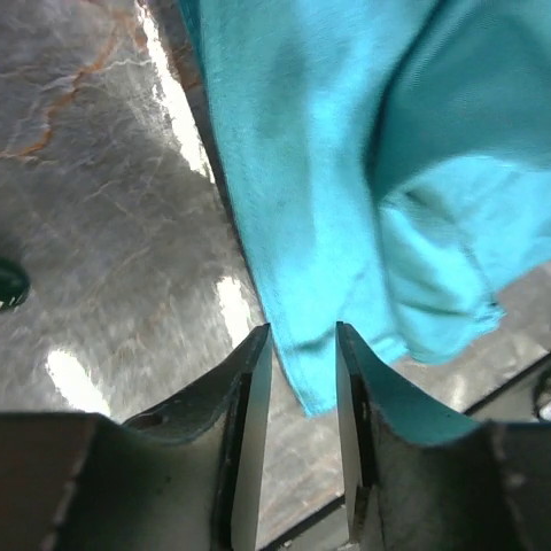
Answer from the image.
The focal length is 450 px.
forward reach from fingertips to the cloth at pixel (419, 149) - 38 mm.
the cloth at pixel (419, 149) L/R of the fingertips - Right.
